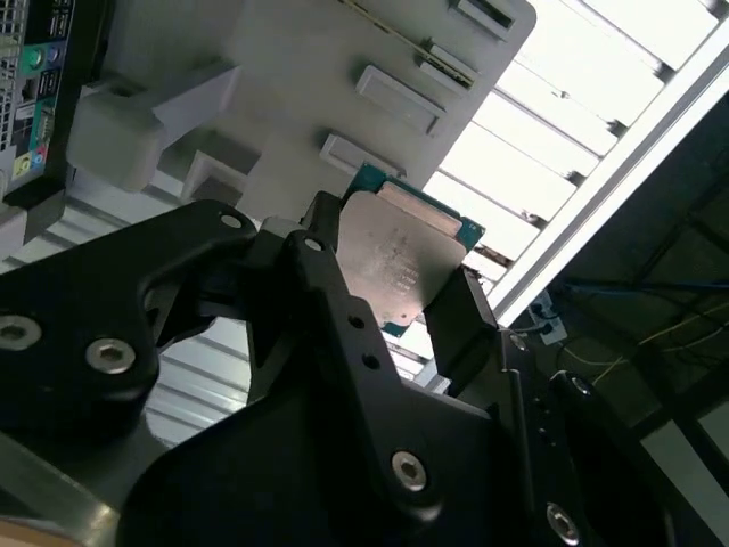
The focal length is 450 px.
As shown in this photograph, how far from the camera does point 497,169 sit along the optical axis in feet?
1.030

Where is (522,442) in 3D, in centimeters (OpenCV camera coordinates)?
(2.8, 3.0, 7.9)

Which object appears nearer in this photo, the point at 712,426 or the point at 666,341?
the point at 712,426

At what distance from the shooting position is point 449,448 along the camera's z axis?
3.07 inches

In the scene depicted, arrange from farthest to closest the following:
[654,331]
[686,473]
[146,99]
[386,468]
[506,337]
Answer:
[686,473] > [654,331] > [146,99] > [506,337] > [386,468]

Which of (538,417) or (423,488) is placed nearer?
(423,488)

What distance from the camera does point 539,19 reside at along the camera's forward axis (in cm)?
26.6

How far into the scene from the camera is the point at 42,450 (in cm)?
5.2

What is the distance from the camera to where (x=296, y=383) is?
7.8cm

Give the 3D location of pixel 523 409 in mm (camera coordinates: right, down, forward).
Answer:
(31, 27, 87)

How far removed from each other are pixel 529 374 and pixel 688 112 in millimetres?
283

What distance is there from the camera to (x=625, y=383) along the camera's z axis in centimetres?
151.1

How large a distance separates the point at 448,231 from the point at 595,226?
0.792 ft

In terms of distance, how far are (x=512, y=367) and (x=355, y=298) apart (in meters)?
0.041

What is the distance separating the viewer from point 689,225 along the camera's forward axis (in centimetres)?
116.7

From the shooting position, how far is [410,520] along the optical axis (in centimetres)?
5.6

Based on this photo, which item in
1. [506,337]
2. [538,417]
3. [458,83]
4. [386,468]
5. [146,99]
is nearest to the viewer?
[386,468]

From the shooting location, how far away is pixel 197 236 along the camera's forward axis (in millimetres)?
93

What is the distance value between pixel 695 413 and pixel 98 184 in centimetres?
144.0

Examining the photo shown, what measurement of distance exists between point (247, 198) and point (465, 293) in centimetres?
22.4

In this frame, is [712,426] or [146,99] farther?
[712,426]

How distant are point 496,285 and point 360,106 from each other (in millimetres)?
179

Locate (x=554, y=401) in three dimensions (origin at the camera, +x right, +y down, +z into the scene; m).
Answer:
(0.042, 0.028, 0.097)
